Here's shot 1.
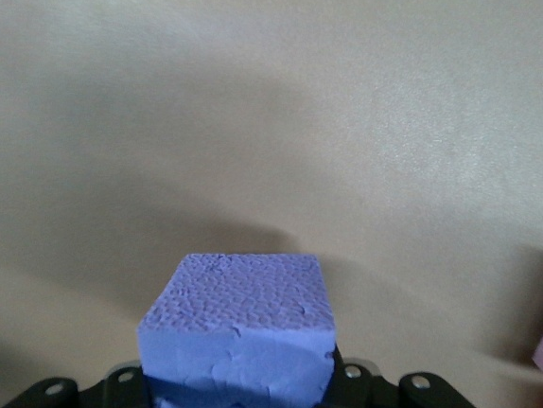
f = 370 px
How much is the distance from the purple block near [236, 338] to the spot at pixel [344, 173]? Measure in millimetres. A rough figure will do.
104

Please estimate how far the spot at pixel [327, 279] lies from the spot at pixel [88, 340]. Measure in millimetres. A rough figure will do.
143

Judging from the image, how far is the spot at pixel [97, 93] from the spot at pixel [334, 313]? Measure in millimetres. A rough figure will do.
165

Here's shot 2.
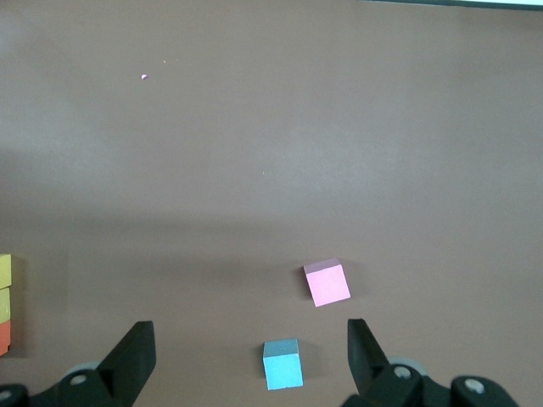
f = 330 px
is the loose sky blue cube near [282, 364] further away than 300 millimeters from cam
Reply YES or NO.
YES

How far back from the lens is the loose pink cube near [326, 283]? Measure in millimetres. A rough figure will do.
550

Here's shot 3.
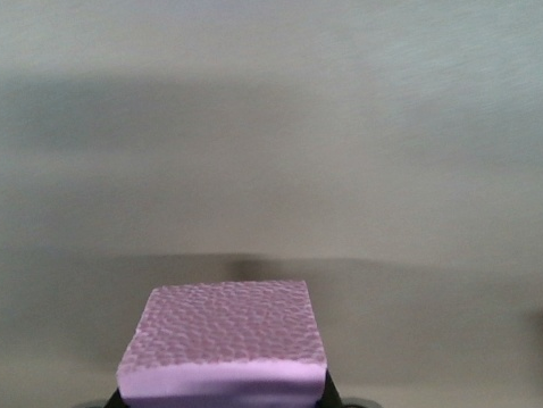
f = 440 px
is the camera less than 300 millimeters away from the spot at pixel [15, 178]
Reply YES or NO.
YES

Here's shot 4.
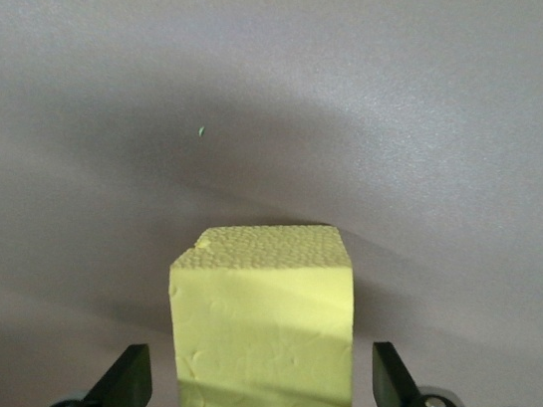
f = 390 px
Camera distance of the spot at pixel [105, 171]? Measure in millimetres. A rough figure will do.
175

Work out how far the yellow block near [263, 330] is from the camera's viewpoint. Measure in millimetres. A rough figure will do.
121

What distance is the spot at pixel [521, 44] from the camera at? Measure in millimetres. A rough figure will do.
151

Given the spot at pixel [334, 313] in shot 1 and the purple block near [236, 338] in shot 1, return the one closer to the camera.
purple block near [236, 338] in shot 1

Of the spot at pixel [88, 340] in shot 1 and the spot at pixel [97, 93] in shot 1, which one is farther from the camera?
spot at pixel [88, 340] in shot 1

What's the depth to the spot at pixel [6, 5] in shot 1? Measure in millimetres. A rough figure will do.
170

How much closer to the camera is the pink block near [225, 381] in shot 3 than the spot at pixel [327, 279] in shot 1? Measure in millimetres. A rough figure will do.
74

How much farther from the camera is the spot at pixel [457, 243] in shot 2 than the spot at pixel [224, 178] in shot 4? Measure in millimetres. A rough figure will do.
425

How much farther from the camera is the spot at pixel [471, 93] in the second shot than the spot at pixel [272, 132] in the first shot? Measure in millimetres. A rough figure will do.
405

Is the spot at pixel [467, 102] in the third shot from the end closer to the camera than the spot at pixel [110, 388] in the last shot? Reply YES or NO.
NO

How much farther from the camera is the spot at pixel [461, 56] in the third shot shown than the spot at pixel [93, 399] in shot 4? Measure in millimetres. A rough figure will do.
71

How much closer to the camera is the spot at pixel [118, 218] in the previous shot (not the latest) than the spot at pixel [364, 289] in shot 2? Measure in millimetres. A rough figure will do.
397

